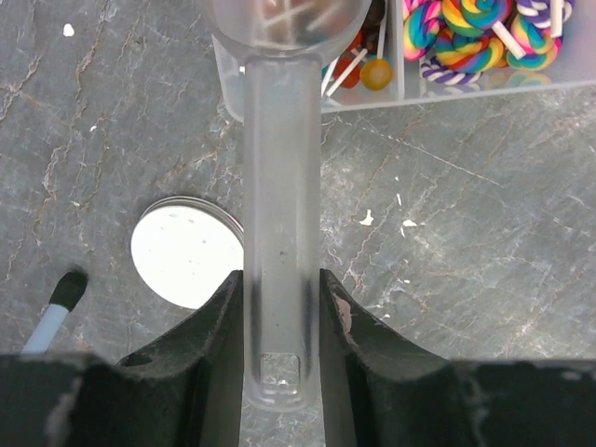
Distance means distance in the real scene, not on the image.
How long would a straight line from the spot at [174, 366] to the spot at [366, 120] be?
7.3 inches
how far the spot at [61, 192] from the spot at [40, 144]
1.3 inches
The spot at [174, 366] and the spot at [61, 192]: which is further from the camera?
the spot at [61, 192]
Estimate depth: the spot at [40, 144].
10.1 inches
Tell me which of the spot at [574, 103] and the spot at [462, 319] is more distant from the lens.
the spot at [462, 319]
